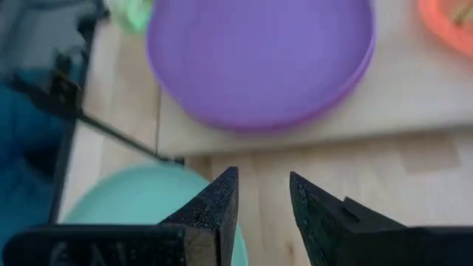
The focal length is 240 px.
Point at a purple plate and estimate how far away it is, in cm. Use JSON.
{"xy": [259, 61], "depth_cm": 22.0}
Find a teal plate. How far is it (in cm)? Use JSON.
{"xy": [145, 192], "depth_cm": 25.3}
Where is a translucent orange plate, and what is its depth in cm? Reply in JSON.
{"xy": [440, 11], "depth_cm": 22.7}
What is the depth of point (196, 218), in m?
0.06
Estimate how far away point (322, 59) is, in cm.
20.5
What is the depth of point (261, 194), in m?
0.24
